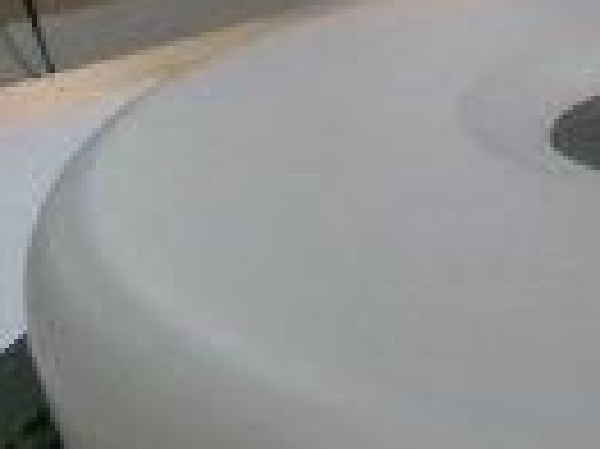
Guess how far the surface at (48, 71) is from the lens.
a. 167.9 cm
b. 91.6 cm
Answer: a
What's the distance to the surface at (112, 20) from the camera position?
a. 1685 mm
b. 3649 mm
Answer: a
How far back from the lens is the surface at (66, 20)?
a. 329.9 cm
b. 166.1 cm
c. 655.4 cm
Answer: b
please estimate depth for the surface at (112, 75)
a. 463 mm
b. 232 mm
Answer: a
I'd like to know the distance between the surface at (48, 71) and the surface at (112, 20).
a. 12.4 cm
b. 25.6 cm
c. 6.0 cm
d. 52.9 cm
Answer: a
